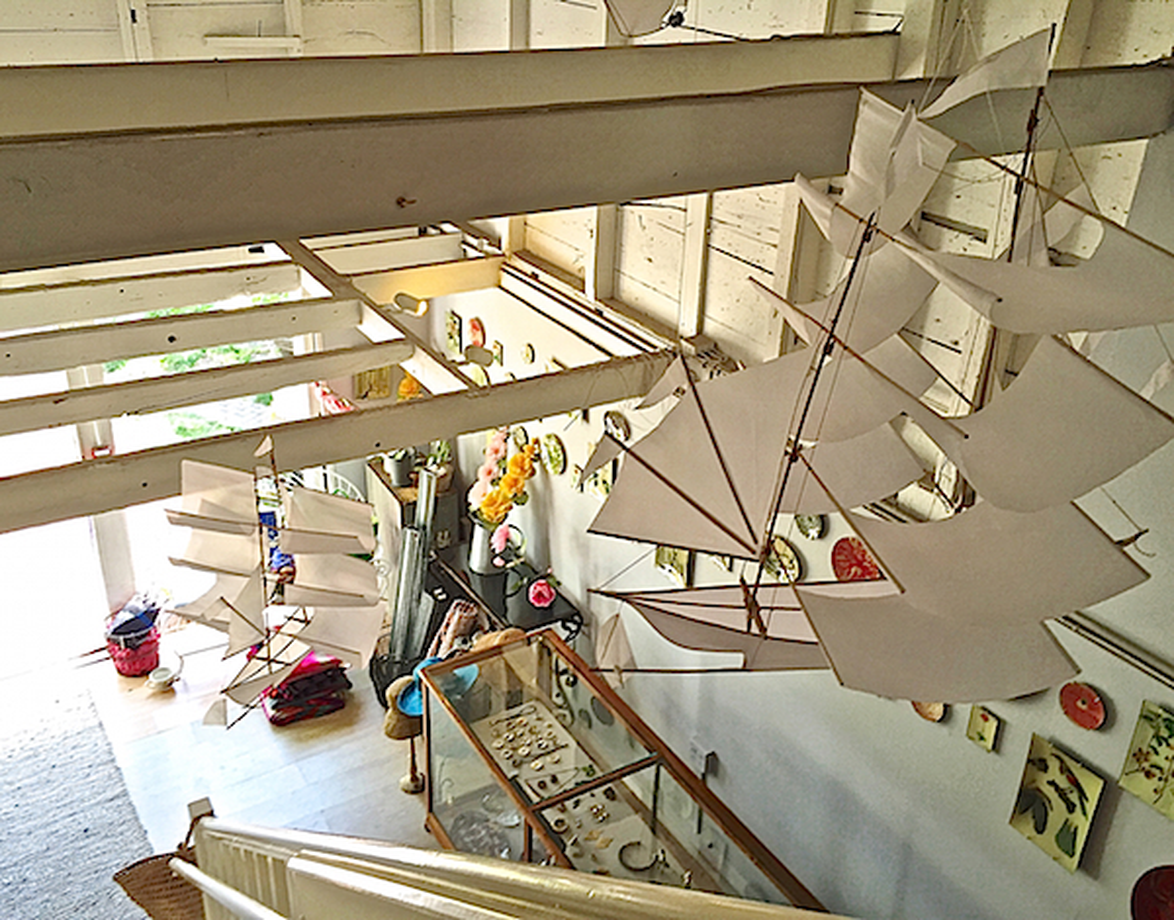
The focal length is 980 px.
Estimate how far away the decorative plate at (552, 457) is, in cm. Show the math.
Edges: (552, 432), (557, 475)
Physical size ≈ 24.8 cm
Apparent size = sqrt((557 - 552)^2 + (475 - 432)^2) = 43 px
Distance from the camera = focal length * physical size / apparent size = 980 * 24.8 / 43 = 565.2 cm
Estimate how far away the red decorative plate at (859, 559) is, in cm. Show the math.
Edges: (833, 573), (883, 573)
Physical size ≈ 19.2 cm
Apparent size = 883 - 833 = 50 px
Distance from the camera = focal length * physical size / apparent size = 980 * 19.2 / 50 = 376.3 cm
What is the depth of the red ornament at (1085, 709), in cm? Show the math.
Edges: (1060, 706), (1106, 706)
Physical size ≈ 15.0 cm
Apparent size = 1106 - 1060 = 46 px
Distance from the camera = focal length * physical size / apparent size = 980 * 15.0 / 46 = 319.6 cm
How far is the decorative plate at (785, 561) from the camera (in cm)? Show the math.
Edges: (784, 536), (784, 583)
Physical size ≈ 19.7 cm
Apparent size = 583 - 536 = 47 px
Distance from the camera = focal length * physical size / apparent size = 980 * 19.7 / 47 = 410.8 cm
